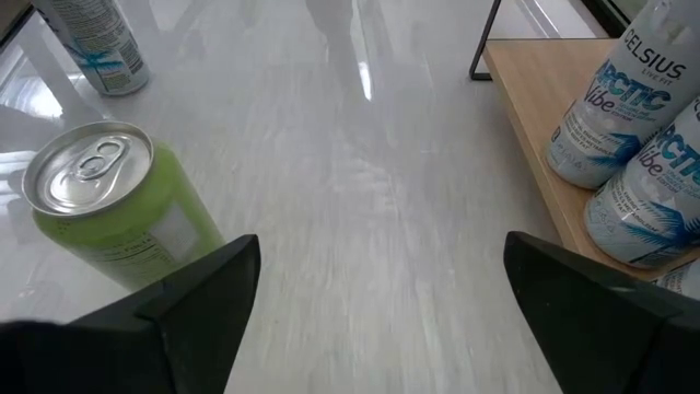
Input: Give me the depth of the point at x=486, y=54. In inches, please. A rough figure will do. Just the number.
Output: 14
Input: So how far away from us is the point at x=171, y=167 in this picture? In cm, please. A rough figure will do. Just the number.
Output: 17
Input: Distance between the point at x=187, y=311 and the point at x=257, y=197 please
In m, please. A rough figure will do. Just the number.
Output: 0.24
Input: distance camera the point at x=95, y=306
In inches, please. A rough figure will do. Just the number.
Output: 10
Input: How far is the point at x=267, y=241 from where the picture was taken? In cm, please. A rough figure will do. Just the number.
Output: 28
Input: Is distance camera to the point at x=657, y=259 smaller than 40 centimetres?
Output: yep
